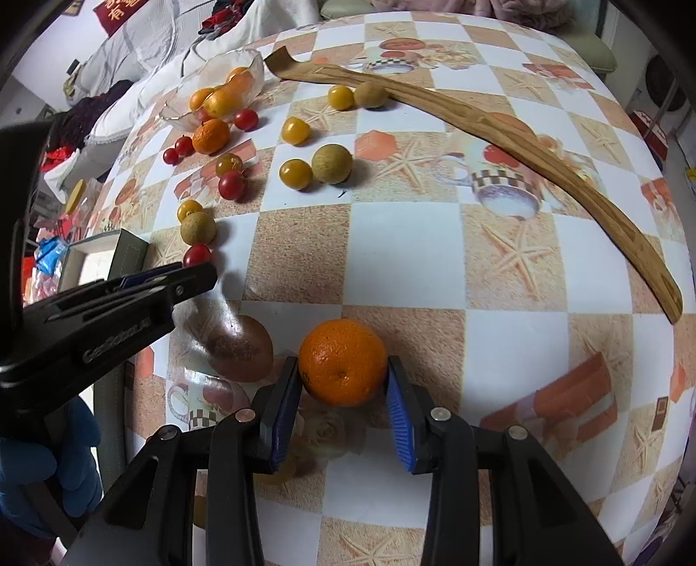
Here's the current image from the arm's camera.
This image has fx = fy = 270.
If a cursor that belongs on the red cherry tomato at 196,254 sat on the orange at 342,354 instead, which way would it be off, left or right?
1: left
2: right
2
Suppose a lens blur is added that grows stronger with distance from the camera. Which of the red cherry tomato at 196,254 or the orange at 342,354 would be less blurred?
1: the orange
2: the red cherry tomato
1
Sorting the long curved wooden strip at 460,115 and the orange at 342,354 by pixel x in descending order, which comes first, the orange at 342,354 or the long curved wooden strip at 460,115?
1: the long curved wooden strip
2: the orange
1
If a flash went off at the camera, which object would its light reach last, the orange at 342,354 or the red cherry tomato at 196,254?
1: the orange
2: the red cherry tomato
2
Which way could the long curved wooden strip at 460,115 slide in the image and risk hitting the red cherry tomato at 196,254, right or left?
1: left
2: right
1
